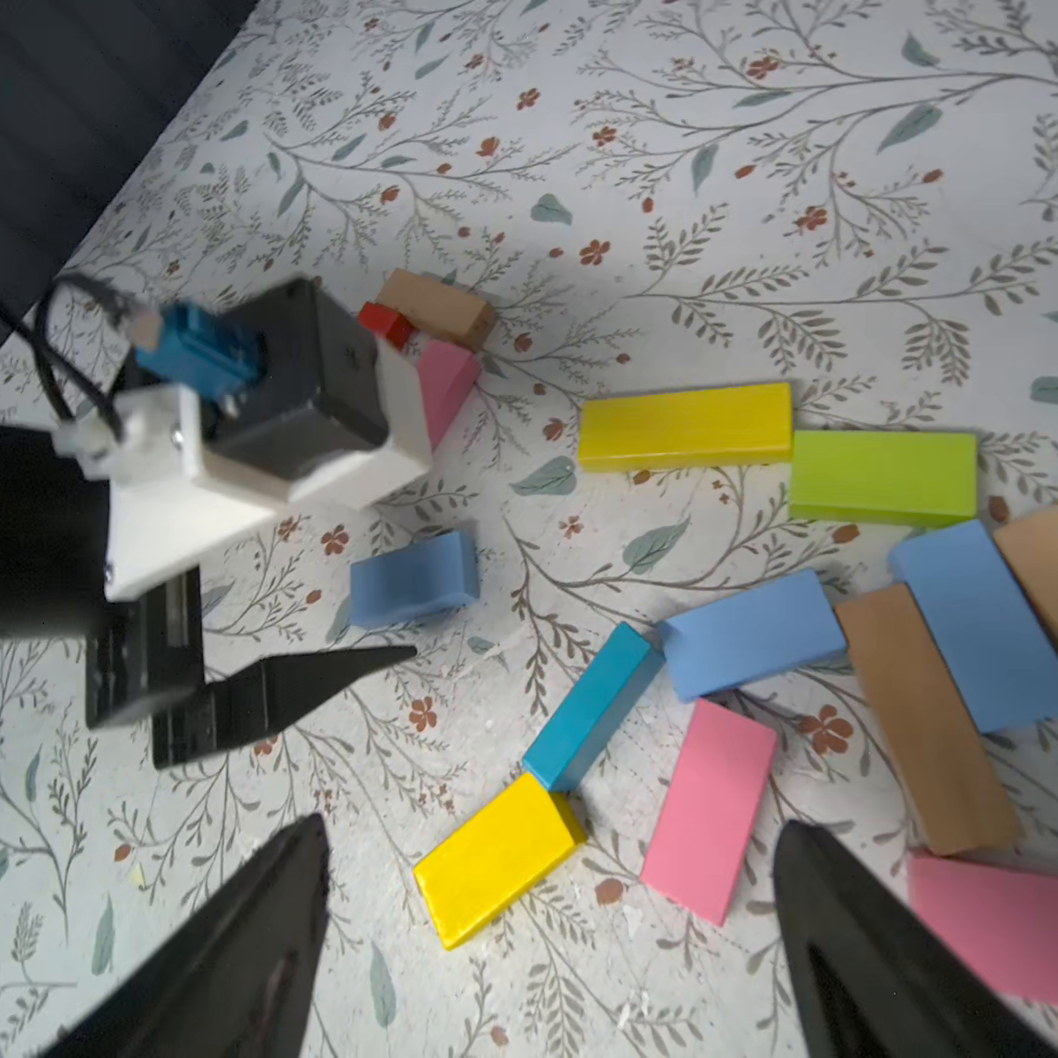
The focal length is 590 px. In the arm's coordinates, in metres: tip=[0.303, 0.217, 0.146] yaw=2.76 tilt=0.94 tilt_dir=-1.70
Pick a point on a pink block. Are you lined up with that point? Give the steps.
Pink block: pixel (692, 865)
Going straight down, the gripper lands at: (678, 835)
Gap right in the image ≈ 0.004 m
Gap up in the image ≈ -0.008 m
Image right, in the arm's axes = (cos(yaw), sin(yaw)) = (cos(2.76), sin(2.76)) = (-0.928, 0.372)
Image up, in the arm's axes = (-sin(yaw), cos(yaw)) = (-0.372, -0.928)
Move = gap right · image right + gap up · image up = 0.004 · (-0.928, 0.372) + (-0.008) · (-0.372, -0.928) = (-0.001, 0.009) m
Target = tip + move = (0.303, 0.217) + (-0.001, 0.009) = (0.302, 0.226) m
Distance to move = √((-0.001)² + 0.009²) = 0.009 m
Lined up (within 0.02 m)? 0.009 < 0.02, so yes
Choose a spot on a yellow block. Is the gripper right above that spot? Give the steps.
Yellow block: pixel (522, 831)
Going straight down, the gripper lands at: (678, 835)
Gap right in the image ≈ -0.057 m
Gap up in the image ≈ 0.001 m
Image right, in the arm's axes = (cos(yaw), sin(yaw)) = (cos(2.76), sin(2.76)) = (-0.928, 0.372)
Image up, in the arm's axes = (-sin(yaw), cos(yaw)) = (-0.372, -0.928)
Move = gap right · image right + gap up · image up = -0.057 · (-0.928, 0.372) + 0.001 · (-0.372, -0.928) = (0.053, -0.022) m
Target = tip + move = (0.303, 0.217) + (0.053, -0.022) = (0.356, 0.195) m
Distance to move = √(0.053² + (-0.022)²) = 0.057 m
Lined up (within 0.02 m)? 0.057 ≥ 0.02, so no
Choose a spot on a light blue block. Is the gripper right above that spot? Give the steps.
Light blue block: pixel (980, 619)
Going straight down, the gripper lands at: (678, 835)
Gap right in the image ≈ 0.102 m
Gap up in the image ≈ 0.060 m
Image right, in the arm's axes = (cos(yaw), sin(yaw)) = (cos(2.76), sin(2.76)) = (-0.928, 0.372)
Image up, in the arm's axes = (-sin(yaw), cos(yaw)) = (-0.372, -0.928)
Move = gap right · image right + gap up · image up = 0.102 · (-0.928, 0.372) + 0.060 · (-0.372, -0.928) = (-0.117, -0.018) m
Target = tip + move = (0.303, 0.217) + (-0.117, -0.018) = (0.186, 0.199) m
Distance to move = √((-0.117)² + (-0.018)²) = 0.118 m
Lined up (within 0.02 m)? 0.118 ≥ 0.02, so no
